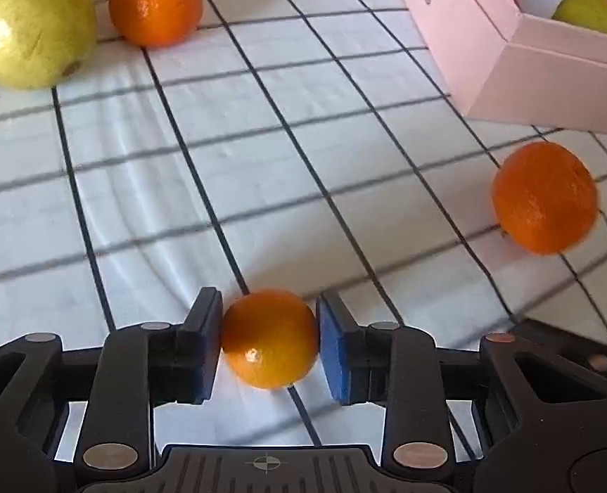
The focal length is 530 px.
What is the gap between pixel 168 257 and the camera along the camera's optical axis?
7.20 inches

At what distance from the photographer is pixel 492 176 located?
0.244 m

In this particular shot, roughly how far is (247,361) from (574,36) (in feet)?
0.707

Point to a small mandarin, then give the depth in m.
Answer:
[269, 337], 0.136 m

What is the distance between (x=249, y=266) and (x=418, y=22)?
20.0cm

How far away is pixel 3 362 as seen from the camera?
80mm

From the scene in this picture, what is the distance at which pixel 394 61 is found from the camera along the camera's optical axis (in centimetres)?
27.6

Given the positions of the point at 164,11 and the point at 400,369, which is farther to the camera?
the point at 164,11

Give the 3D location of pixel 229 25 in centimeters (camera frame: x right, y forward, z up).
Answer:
(-3.9, 26.1, 11.7)

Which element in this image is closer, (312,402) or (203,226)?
(312,402)

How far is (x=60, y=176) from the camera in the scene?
18.9cm

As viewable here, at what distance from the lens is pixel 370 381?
108mm

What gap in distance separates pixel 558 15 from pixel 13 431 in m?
0.355

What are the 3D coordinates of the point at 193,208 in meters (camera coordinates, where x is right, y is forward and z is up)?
(-0.041, 0.196, 0.014)

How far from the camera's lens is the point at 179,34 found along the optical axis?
9.07 inches

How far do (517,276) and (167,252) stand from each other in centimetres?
14.4

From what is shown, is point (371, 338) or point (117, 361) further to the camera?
point (371, 338)

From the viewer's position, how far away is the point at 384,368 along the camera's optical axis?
105 mm
